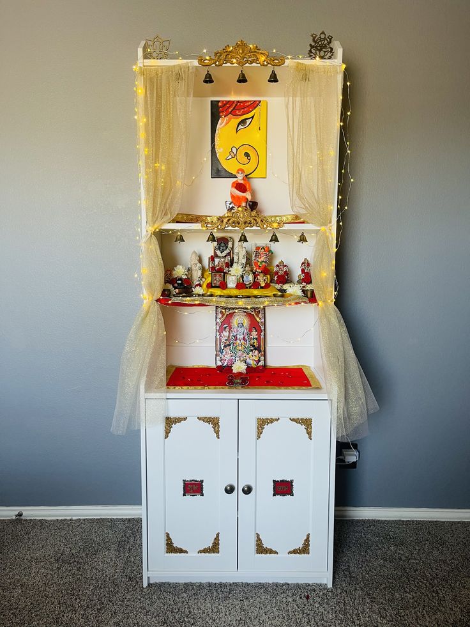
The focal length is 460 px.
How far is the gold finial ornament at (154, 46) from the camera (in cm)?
223.4
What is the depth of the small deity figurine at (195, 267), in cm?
237.5
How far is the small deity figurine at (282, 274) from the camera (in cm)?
237.7
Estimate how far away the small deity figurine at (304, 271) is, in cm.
235.0
